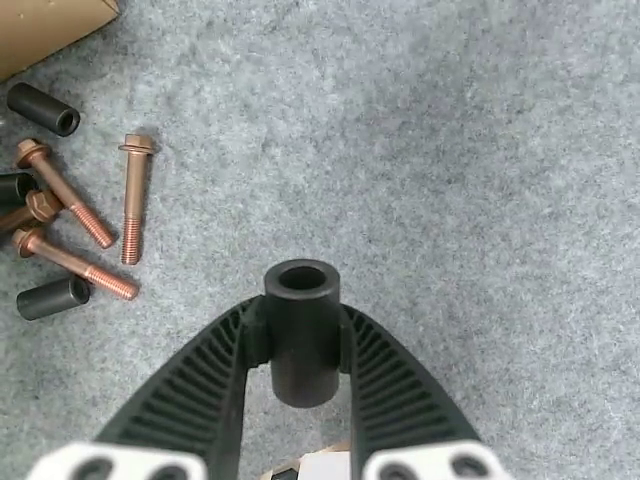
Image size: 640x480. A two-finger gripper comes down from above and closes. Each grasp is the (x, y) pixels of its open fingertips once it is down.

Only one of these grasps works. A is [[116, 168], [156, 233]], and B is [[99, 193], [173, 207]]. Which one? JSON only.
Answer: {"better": "B", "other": "slips"}

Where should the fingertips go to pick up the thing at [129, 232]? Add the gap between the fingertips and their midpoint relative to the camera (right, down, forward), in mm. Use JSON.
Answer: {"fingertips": [[110, 199], [163, 202]], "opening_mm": 32, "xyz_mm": [-114, -23, 268]}

